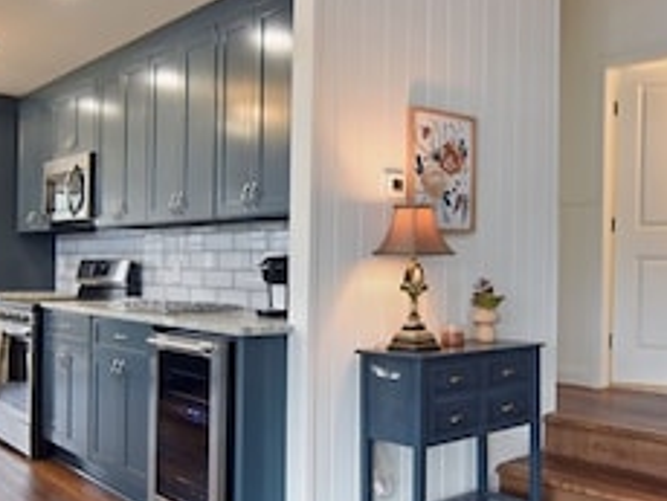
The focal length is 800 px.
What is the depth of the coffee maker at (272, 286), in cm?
380.9
